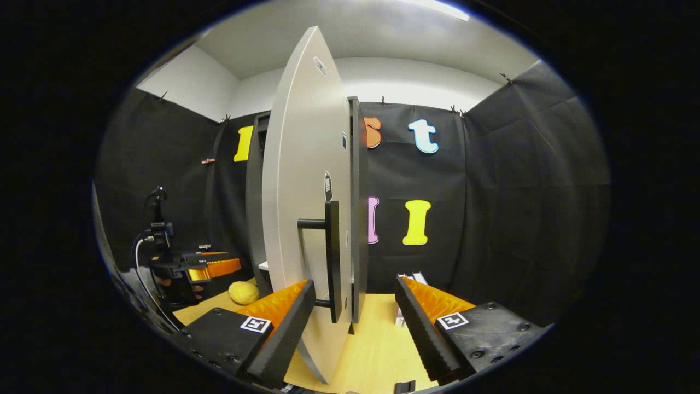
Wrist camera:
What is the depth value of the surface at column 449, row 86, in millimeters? 999 mm
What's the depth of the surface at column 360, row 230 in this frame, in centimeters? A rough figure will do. 45 cm
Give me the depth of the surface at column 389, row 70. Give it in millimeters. 1050 mm
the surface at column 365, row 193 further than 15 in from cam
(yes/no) yes
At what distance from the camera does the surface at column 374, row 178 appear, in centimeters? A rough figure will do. 95 cm
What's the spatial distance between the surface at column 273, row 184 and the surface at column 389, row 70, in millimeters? 1579 mm
